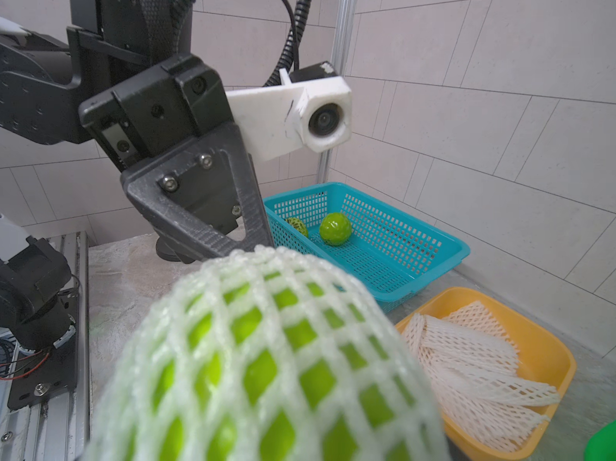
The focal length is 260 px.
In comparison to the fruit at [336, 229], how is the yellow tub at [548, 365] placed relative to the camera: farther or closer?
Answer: closer
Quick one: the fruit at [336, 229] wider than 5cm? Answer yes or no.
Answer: yes
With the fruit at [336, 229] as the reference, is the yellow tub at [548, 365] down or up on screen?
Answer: down
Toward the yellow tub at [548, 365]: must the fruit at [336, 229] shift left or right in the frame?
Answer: right
